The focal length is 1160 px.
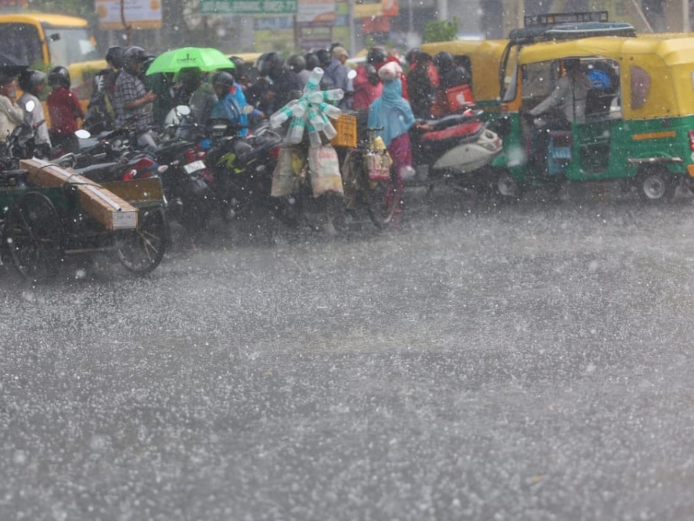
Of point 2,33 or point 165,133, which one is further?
point 2,33

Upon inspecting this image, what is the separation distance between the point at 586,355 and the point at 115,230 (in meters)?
4.35

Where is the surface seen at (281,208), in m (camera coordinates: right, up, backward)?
(-0.69, 0.55, -12.26)

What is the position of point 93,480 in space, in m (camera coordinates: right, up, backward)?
(-1.02, -0.89, -4.65)

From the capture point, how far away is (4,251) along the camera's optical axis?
10.1 m

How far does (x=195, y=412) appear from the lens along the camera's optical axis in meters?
5.62

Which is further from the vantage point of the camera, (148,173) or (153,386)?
(148,173)

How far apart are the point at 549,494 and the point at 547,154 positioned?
10.1 m

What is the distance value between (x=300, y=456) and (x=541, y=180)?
990 centimetres

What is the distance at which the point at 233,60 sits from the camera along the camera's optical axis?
18.2 metres

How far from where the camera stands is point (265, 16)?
132 feet

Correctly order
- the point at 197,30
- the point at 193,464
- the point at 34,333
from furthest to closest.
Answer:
the point at 197,30 → the point at 34,333 → the point at 193,464

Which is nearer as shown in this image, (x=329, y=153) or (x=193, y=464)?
(x=193, y=464)

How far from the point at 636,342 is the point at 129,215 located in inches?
172

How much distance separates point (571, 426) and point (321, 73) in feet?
23.3

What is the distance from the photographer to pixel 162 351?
23.1ft

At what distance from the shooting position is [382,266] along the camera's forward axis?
1012 centimetres

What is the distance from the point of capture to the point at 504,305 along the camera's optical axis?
819 centimetres

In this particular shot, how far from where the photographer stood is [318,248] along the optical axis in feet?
37.2

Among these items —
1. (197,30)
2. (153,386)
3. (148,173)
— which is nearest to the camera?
(153,386)

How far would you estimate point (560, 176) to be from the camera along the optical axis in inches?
553

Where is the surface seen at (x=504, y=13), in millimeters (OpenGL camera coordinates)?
(4046, 6338, -29990)

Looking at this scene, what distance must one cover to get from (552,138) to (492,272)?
484 cm
